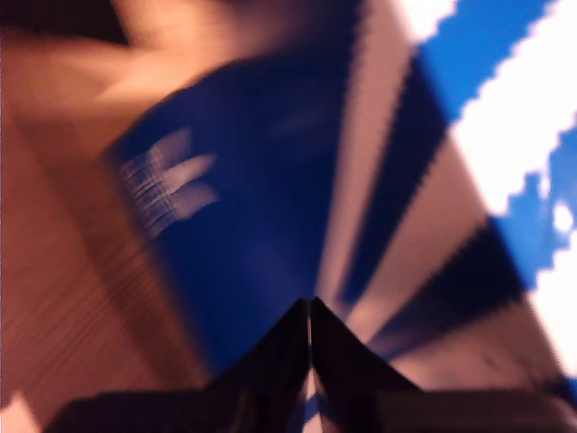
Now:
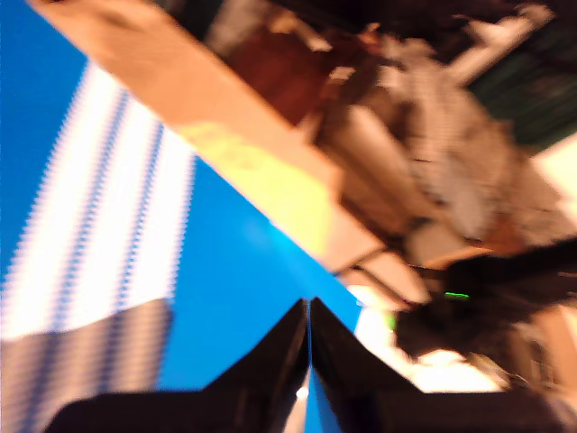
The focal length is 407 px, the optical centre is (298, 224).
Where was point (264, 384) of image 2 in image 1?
on the gripper
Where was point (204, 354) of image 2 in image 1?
hidden
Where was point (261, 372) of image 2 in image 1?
on the gripper
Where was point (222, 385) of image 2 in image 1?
on the gripper
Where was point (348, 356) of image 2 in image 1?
on the gripper
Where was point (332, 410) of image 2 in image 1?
on the gripper
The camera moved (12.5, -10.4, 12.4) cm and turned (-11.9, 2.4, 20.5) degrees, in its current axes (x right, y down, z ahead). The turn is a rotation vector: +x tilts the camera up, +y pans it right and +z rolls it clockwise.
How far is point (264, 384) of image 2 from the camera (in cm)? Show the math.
Same point in image 1: it moves with the camera, so can't triangulate
Depth by eye ≈ 8.1 cm
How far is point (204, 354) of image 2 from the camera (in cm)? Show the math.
Same point in image 1: hidden, so can't triangulate
Depth by eye ≈ 33.4 cm
